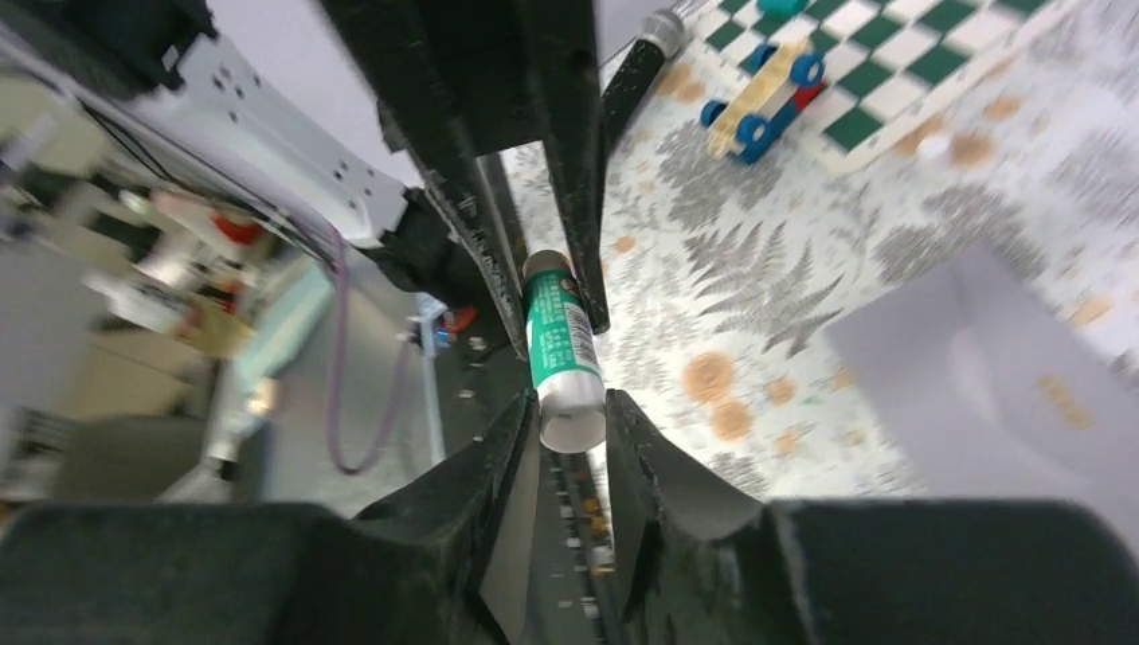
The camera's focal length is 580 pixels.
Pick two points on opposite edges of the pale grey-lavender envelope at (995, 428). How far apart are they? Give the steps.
Physical size ≈ 11.3 cm
Edge pixels: (931, 490), (1082, 345)
Size in the image = √((1082 - 931)² + (490 - 345)²) = 209 px
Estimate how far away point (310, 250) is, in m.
0.887
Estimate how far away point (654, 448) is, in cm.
11.0
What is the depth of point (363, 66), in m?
0.140
